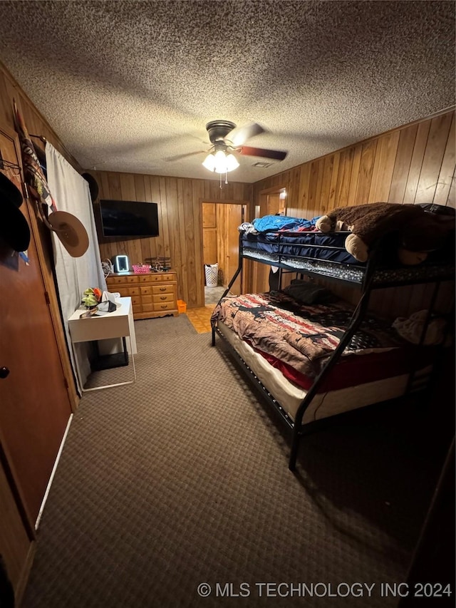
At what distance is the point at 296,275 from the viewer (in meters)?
3.63

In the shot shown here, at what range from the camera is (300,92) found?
1.61 m

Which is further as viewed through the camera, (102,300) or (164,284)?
(164,284)

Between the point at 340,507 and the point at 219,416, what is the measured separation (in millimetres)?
990

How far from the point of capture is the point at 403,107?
1.80m

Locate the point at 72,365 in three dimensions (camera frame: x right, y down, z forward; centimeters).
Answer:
(-141, 56, 213)

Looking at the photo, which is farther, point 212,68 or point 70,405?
point 70,405

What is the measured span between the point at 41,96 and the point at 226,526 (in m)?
3.02

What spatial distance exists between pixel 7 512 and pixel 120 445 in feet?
2.46

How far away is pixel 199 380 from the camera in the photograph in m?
2.45

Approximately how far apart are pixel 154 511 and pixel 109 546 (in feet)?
0.79

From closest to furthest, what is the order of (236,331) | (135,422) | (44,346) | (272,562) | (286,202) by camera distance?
(272,562) < (44,346) < (135,422) < (236,331) < (286,202)

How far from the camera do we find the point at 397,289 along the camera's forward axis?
7.50 feet

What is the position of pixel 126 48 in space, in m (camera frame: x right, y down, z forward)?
(-0.53, -1.33, 1.22)

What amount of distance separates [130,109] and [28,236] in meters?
1.32

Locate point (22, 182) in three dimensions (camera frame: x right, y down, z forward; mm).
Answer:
(-1340, -794, 1531)

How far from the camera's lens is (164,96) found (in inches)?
65.2

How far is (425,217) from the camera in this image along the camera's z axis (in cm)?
113

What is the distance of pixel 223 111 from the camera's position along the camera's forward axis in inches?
73.1

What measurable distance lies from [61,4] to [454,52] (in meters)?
1.91

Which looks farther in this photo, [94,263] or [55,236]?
[94,263]

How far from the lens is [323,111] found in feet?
6.19

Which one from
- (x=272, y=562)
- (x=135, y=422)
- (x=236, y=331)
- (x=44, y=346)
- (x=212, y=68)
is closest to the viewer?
(x=272, y=562)
